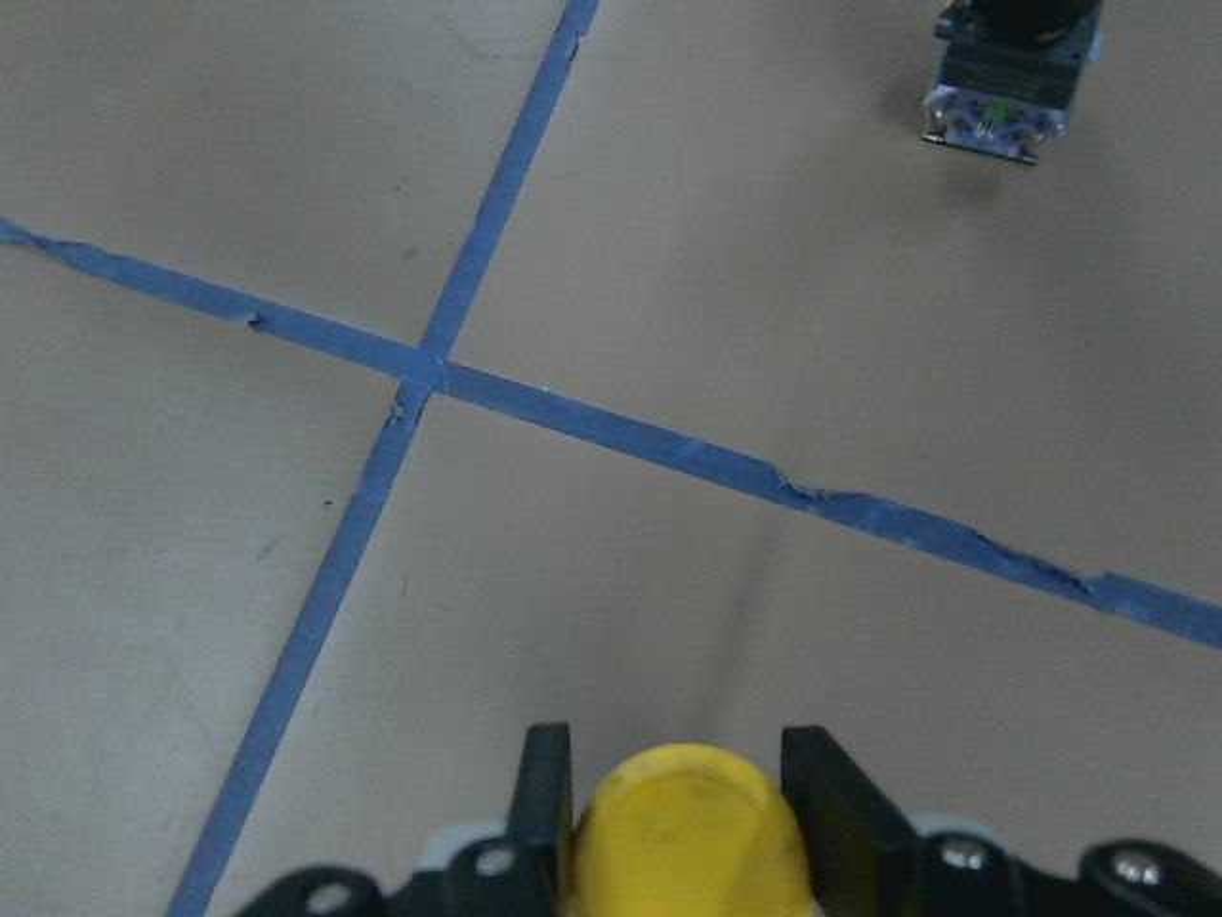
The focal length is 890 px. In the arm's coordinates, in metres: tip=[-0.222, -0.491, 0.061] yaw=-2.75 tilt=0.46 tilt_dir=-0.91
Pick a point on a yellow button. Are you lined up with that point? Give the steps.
Yellow button: at (684, 835)
Spot straight below the gripper: (680, 778)
Offset right in the picture ≈ 0.002 m
Offset up in the picture ≈ -0.007 m
Picture right, in the arm's axes = (cos(yaw), sin(yaw)) = (cos(-2.75), sin(-2.75)) = (-0.924, -0.382)
Picture up, in the arm's axes = (-sin(yaw), cos(yaw)) = (0.382, -0.924)
Move = offset right × picture right + offset up × picture up = 0.002 × (-0.924, -0.382) + (-0.007) × (0.382, -0.924) = (-0.005, 0.006) m
Target = tip + move = (-0.222, -0.491) + (-0.005, 0.006) = (-0.227, -0.485) m
Length of the move = √((-0.005)² + 0.006²) = 0.008 m
Lined up (within 0.02 m)? 0.008 < 0.02, so yes
